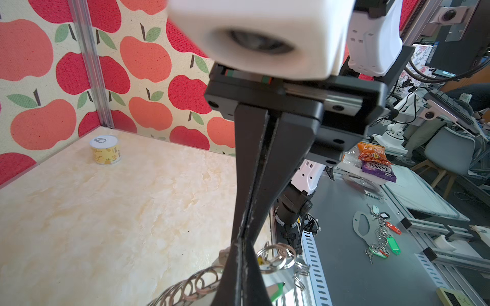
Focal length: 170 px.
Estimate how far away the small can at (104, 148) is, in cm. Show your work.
True size ≈ 9.2 cm
Edges: (102, 135), (107, 164)
Size in pixels = √((107 − 102)² + (164 − 135)²) = 29 px
Distance = focal length × true size ÷ size in pixels = 170 × 9.2 ÷ 29 = 53.9 cm
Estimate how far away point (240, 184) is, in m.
0.099
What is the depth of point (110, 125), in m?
0.771
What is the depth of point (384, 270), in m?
0.472
